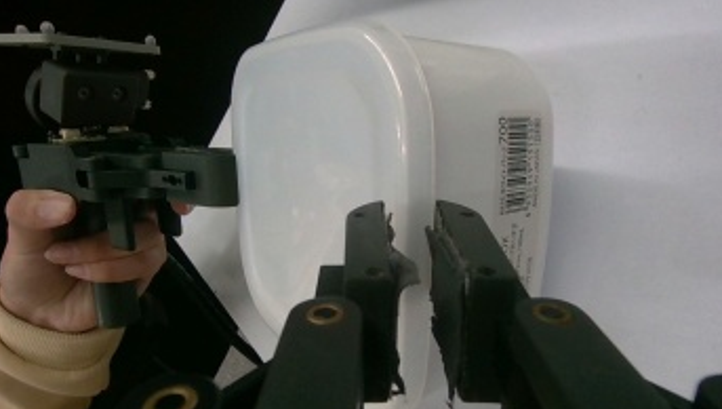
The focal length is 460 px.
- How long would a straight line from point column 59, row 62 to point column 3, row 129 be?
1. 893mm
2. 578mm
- 1. 893mm
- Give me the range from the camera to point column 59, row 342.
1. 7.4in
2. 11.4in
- 2. 11.4in
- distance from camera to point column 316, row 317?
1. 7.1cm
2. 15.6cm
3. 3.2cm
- 1. 7.1cm
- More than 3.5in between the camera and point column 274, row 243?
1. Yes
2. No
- 1. Yes
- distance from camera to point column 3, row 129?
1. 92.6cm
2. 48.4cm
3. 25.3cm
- 1. 92.6cm
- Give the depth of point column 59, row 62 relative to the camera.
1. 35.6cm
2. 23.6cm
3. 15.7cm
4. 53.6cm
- 2. 23.6cm
